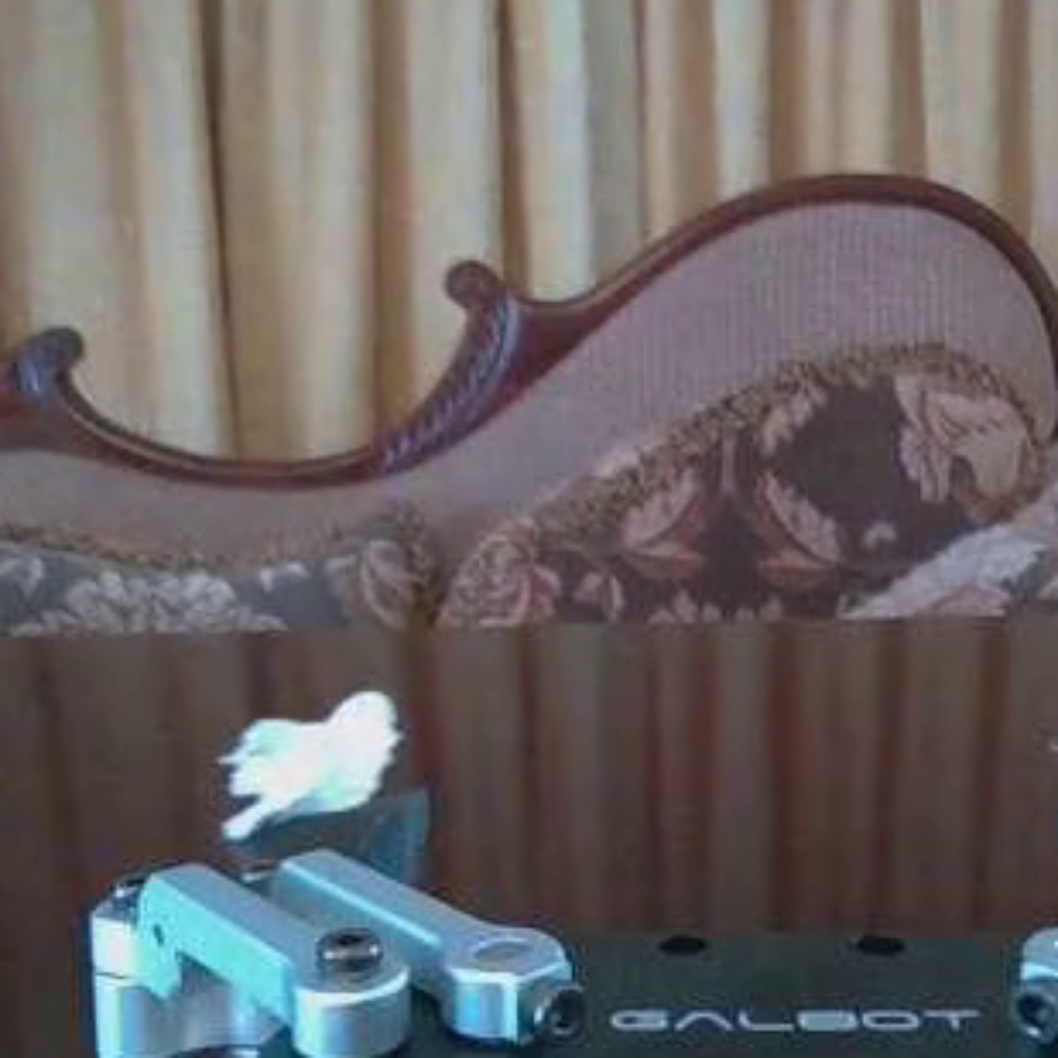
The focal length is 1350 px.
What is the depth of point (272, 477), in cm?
179.8
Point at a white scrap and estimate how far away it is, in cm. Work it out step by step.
Position in the image: (292, 772)
Edges: (231, 784), (403, 736)
Size in the image = sqrt((403 - 231)**2 + (784 - 736)**2) = 179 px
Physical size ~ 5.6 cm
Depth = focal length * physical size / size in the image = 1350 * 5.6 / 179 = 42.2 cm
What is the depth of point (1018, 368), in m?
1.778
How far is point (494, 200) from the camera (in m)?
2.258
